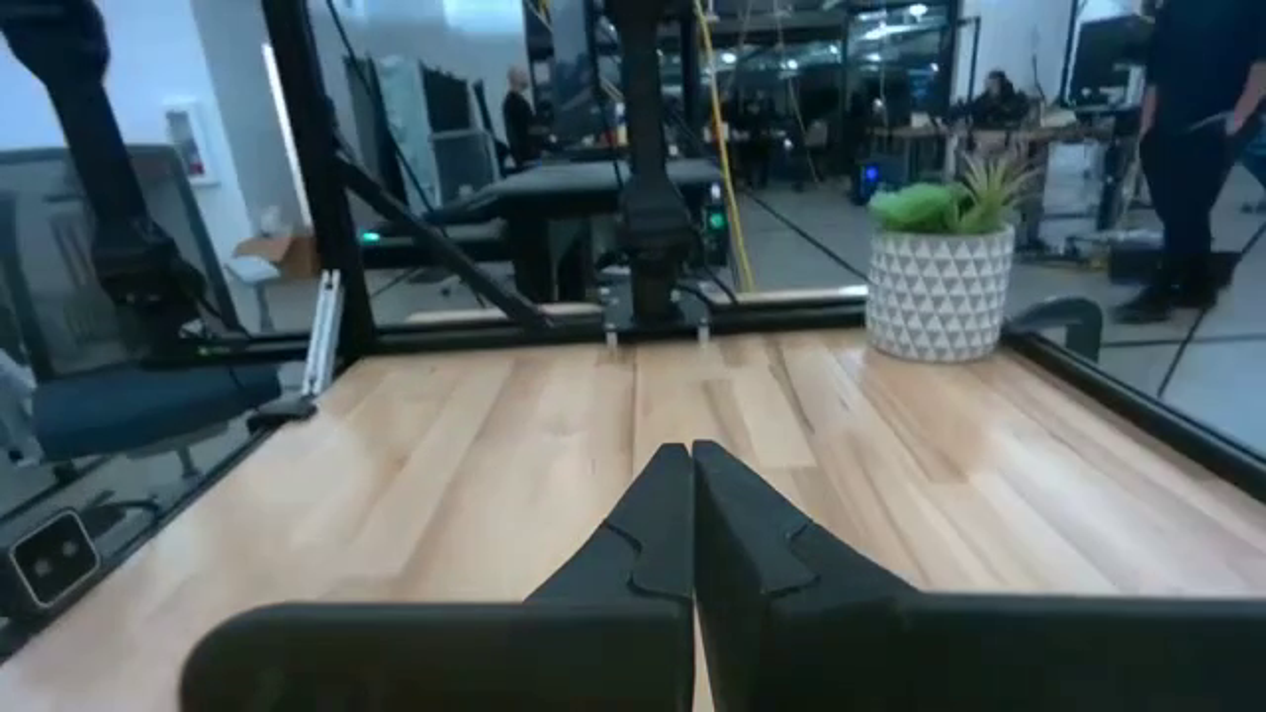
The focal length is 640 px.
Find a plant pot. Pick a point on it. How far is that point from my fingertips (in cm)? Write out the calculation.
Where the fingertips would meet: at (690, 469), depth ≈ 10.9 cm
Plant pot: at (938, 273), depth ≈ 60.3 cm
Ahead = object depth - fingertip depth = 60.3 - 10.9 = 49.4 cm
Right of the fingertips ≈ 28.4 cm
Down from the fingertips ≈ -10.1 cm
Straight-line distance = sqrt(ahead^2 + right^2 + down^2) = sqrt(49.4^2 + 28.4^2 + (-10.1)^2) = 57.9 cm
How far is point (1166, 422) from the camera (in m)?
0.462
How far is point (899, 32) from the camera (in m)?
5.437
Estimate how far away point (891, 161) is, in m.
5.760
